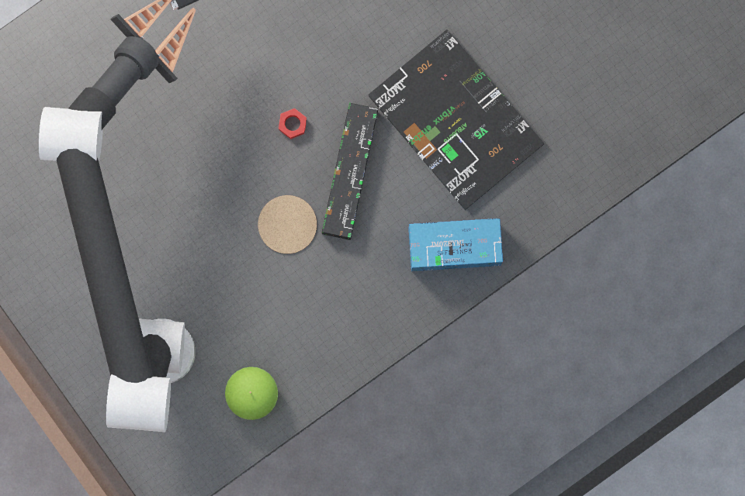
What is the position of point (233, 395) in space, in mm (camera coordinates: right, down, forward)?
(-203, 216, 4042)

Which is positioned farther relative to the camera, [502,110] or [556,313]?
[556,313]

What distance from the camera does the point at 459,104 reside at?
4.13 m

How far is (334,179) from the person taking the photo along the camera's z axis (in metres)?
4.10

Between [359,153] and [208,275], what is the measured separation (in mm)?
290

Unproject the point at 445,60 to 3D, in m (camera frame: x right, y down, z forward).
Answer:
(0.109, -0.280, 4.136)

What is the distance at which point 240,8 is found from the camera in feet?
13.64

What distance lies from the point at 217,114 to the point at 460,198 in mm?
384

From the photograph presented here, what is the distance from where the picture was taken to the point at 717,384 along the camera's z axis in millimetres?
3733

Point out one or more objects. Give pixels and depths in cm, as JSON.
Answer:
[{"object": "book", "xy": [455, 119], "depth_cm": 412.8}]

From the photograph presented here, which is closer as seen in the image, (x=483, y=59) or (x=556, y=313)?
(x=483, y=59)

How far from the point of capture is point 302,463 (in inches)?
193.73

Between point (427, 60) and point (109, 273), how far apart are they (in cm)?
66.2

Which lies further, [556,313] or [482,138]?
[556,313]

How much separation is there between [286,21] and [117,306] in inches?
24.65

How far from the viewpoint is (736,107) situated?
4.15 m

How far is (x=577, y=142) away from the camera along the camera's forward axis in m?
4.14

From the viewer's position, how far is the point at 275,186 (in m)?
4.13
